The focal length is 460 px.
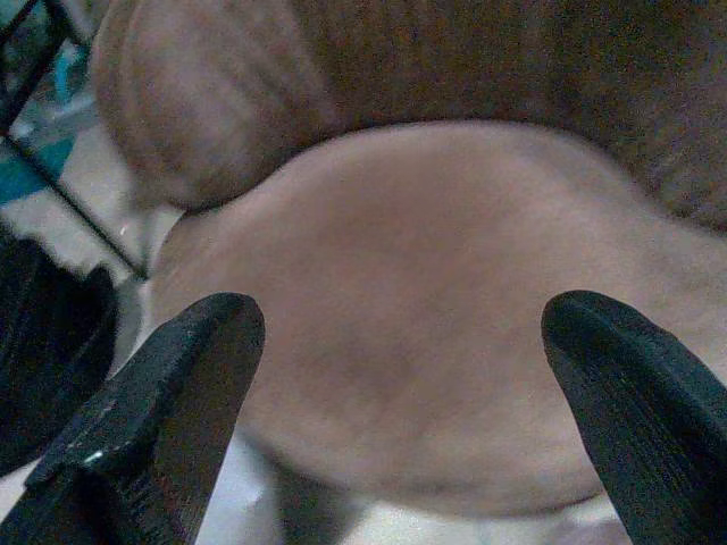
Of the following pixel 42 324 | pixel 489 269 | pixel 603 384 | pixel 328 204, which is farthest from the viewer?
pixel 42 324

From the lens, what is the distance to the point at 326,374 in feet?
1.510

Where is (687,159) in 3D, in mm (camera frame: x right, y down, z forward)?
(331, -117, 472)

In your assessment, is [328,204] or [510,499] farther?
[328,204]

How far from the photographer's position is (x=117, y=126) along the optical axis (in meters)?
0.614

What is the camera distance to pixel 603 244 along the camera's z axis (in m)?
0.474

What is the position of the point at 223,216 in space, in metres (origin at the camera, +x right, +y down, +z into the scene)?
(-0.202, -0.083, 0.668)

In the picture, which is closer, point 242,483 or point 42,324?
point 242,483

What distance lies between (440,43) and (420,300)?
38.2 cm

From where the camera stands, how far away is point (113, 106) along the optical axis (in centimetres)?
60.5

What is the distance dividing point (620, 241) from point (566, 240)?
53 millimetres

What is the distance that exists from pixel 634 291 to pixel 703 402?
1.411ft

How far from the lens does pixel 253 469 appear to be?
47.1cm

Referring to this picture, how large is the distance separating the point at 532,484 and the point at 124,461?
16.17 inches

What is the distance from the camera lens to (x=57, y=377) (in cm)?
91.3

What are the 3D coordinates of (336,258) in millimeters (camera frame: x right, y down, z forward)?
(-31, -18, 529)

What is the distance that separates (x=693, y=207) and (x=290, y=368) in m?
0.459

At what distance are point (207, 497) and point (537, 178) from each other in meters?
0.557

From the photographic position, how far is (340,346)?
1.531 feet

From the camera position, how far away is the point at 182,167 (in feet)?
2.151

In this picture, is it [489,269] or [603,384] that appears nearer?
[603,384]

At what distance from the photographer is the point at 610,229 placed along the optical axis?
19.17 inches

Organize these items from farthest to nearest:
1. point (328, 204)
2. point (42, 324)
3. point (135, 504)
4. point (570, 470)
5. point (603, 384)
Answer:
point (42, 324) → point (328, 204) → point (570, 470) → point (603, 384) → point (135, 504)
